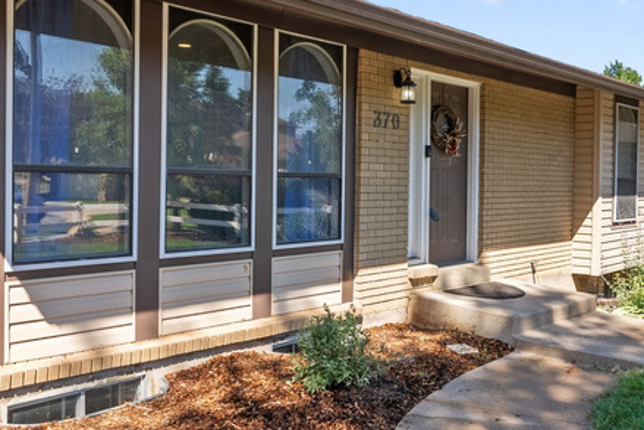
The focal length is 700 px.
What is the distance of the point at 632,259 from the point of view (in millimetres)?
10206

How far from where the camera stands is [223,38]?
5.30 meters

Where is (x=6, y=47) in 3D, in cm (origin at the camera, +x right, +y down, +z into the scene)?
(-180, -97, 422)

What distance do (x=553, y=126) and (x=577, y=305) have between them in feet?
9.73

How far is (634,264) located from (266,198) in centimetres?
664

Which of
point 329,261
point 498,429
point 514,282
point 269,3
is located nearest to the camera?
point 498,429

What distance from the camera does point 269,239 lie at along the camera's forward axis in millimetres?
5651

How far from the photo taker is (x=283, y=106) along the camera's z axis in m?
5.75

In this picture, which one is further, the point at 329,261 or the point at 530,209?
the point at 530,209

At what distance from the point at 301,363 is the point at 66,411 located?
144 centimetres

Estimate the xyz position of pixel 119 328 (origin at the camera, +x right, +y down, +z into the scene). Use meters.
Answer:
(-1.32, 0.75, 4.85)

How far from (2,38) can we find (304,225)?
2.71 metres

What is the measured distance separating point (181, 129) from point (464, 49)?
2.80 meters

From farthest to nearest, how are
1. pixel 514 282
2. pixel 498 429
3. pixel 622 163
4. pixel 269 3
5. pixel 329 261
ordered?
pixel 622 163, pixel 514 282, pixel 329 261, pixel 269 3, pixel 498 429

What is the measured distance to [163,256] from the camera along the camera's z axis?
5.03m

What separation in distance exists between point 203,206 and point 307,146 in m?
1.16

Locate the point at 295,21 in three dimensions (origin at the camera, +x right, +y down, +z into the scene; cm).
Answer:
(-19, -155, 558)

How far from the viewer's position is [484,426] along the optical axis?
4.16m

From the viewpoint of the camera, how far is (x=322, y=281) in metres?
6.13

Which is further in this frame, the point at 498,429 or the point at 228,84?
the point at 228,84

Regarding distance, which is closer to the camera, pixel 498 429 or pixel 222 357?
pixel 498 429

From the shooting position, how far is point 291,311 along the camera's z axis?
5.90 m

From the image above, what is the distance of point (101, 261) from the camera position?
4733 mm
